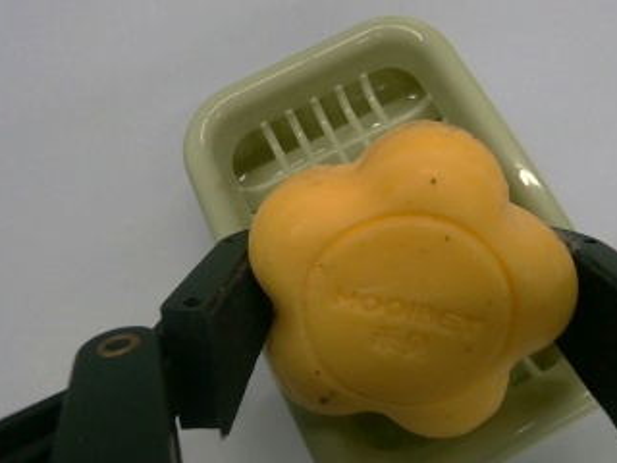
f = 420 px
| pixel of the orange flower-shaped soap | (413, 290) |
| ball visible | NO |
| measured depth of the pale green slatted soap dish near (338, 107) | 0.137 metres |
